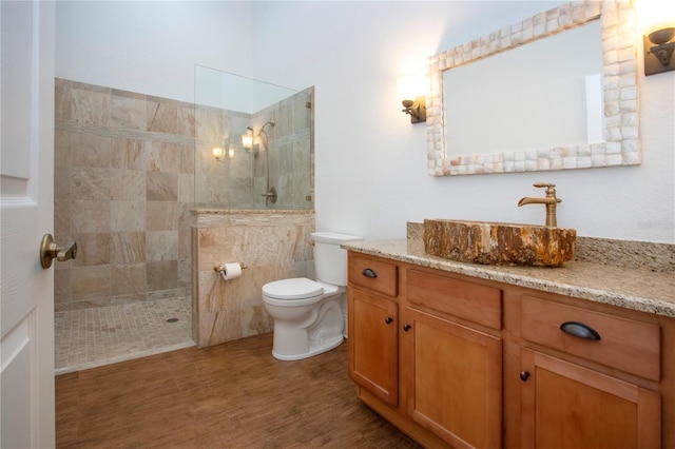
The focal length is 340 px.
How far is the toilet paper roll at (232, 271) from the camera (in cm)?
254.9
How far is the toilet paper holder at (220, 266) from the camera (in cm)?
255.9
